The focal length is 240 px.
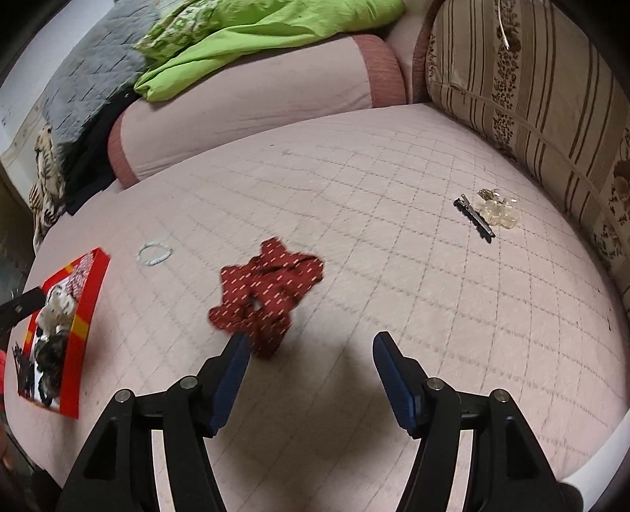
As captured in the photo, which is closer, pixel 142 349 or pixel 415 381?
pixel 415 381

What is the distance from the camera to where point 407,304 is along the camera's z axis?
0.175m

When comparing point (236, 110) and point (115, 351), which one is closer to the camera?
point (115, 351)

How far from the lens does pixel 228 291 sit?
0.590 ft

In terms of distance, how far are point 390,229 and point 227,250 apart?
0.558 feet

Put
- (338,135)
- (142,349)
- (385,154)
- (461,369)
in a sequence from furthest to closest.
(338,135), (385,154), (142,349), (461,369)

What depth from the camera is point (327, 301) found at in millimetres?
193

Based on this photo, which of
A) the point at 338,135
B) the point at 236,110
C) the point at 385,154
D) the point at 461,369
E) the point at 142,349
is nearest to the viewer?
the point at 461,369

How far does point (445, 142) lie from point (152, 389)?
50.2cm

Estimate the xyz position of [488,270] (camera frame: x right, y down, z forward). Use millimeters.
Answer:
(156, -2, 172)

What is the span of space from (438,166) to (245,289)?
28.6 centimetres

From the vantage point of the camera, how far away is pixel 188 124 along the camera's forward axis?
0.426 metres

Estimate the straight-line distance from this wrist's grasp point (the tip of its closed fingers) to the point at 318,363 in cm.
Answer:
4.5

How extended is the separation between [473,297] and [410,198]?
0.130 m

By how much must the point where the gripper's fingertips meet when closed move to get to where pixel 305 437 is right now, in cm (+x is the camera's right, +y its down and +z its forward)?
(-0.5, 7.3, 0.4)

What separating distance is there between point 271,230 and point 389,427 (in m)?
0.213

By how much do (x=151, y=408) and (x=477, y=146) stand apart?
0.488 m

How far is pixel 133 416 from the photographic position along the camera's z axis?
0.172ft

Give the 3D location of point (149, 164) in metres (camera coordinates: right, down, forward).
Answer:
(-0.408, -0.274, 0.469)

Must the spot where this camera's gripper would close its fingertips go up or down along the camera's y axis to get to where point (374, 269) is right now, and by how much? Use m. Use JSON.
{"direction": "up", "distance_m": 0.039}

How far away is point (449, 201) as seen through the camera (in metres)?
0.229

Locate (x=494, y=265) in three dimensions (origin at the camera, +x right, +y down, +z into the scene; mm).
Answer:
(166, -6, 172)

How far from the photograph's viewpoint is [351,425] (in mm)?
133

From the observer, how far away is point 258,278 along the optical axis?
179mm

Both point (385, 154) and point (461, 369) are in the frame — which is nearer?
point (461, 369)

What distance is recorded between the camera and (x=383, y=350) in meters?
0.100

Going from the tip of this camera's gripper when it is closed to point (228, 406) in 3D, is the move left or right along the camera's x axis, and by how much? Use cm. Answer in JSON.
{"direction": "left", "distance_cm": 3.2}
